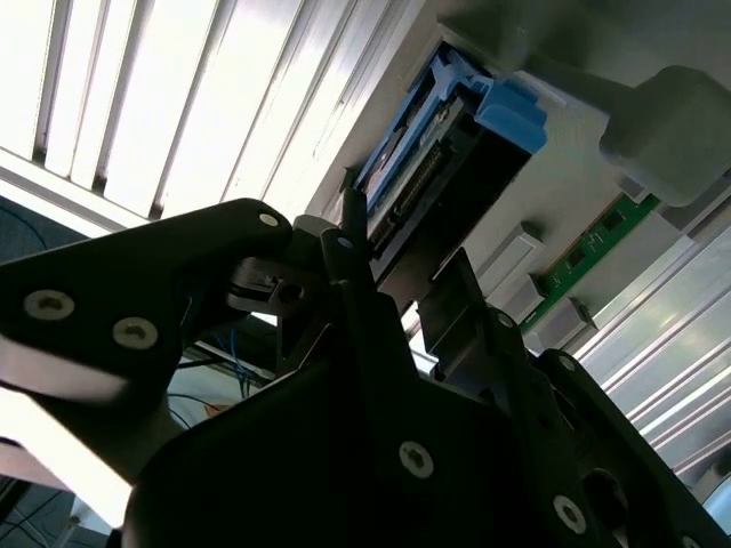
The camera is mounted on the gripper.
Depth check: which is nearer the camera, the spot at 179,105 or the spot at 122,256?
the spot at 122,256
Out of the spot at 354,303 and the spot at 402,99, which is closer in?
the spot at 354,303
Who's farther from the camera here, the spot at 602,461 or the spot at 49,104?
the spot at 49,104
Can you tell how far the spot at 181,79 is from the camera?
10.2 inches
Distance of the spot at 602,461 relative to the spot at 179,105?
10.7 inches
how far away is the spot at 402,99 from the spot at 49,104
8.4 inches
